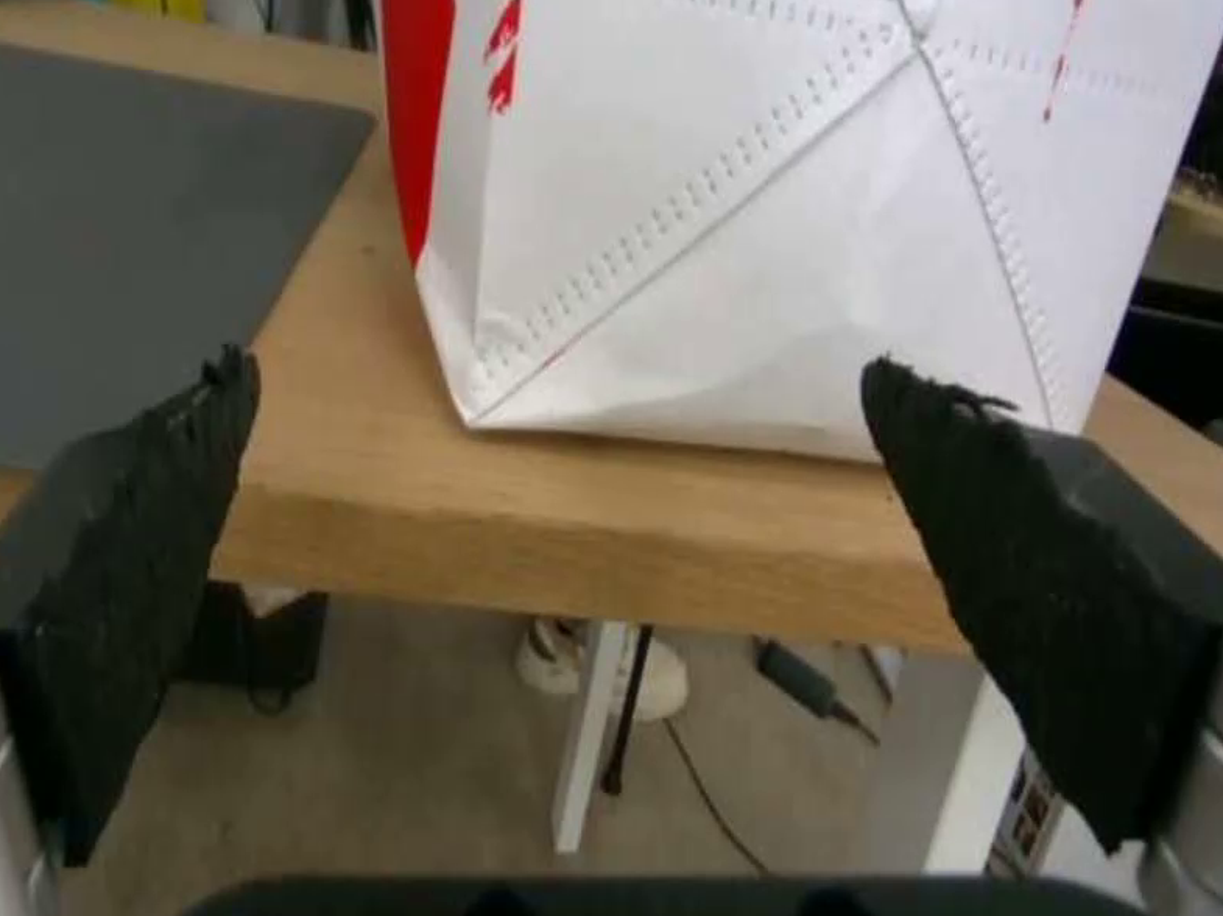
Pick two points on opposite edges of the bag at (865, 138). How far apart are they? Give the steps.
Physical size ≈ 22.3 cm
Edge pixels: (390, 138), (1183, 138)
Apparent size = 1183 - 390 = 793 px
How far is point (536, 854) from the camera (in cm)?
105.8
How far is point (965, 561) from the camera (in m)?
0.102
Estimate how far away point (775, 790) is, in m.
1.210
